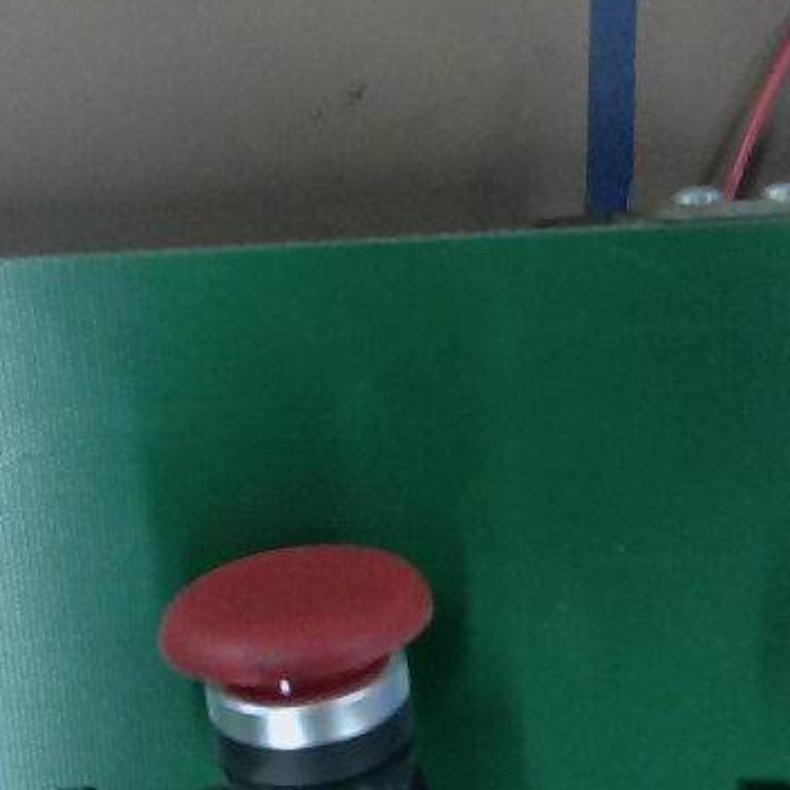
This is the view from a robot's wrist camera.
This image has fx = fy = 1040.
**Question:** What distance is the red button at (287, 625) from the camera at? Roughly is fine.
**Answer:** 14 centimetres

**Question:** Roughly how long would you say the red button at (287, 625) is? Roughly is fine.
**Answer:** 4 centimetres

